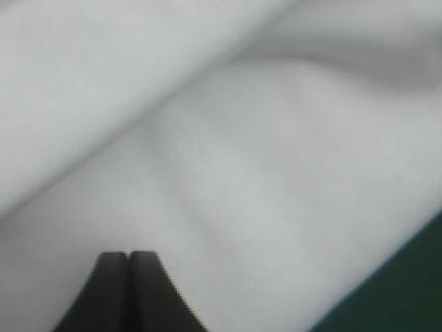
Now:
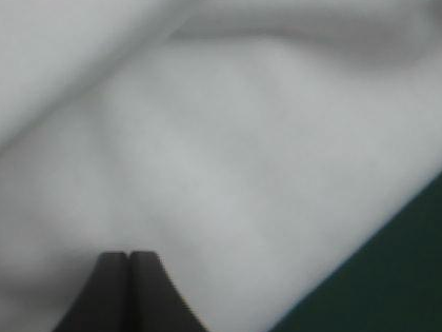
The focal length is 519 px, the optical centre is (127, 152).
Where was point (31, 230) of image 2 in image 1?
[83, 220]
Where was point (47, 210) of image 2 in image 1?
[99, 203]
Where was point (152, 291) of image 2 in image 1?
on the gripper
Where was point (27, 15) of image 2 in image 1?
[96, 21]
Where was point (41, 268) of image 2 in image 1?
[91, 257]
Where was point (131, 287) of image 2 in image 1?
on the gripper
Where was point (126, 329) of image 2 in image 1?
on the gripper
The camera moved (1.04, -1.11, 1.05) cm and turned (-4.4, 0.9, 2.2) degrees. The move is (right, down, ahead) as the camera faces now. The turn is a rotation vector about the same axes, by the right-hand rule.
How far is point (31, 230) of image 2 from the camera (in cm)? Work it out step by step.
In image 1: (83, 220)
Lens distortion: small
Without the rotation = (83, 220) rotated by (4.4, -0.9, -2.2) degrees = (77, 182)
Shift in y = 182 - 230 = -48 px
Pixels from centre = 182 - 152 = 30 px
Depth = (focal length * move down - pixels from centre * move ahead) / shift = (519 * (-1.11) - 30 * 1.05) / (-48) = (-576.09 - 31.5) / (-48) = -607.59 / (-48) = 12.7 cm
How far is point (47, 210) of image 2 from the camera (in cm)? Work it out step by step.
In image 1: (99, 203)
Lens distortion: small
Without the rotation = (99, 203) rotated by (4.4, -0.9, -2.2) degrees = (92, 164)
Shift in y = 164 - 210 = -46 px
Pixels from centre = 164 - 152 = 12 px
Depth = (focal length * move down - pixels from centre * move ahead) / shift = (519 * (-1.11) - 12 * 1.05) / (-46) = (-576.09 - 12.6) / (-46) = -588.69 / (-46) = 12.8 cm
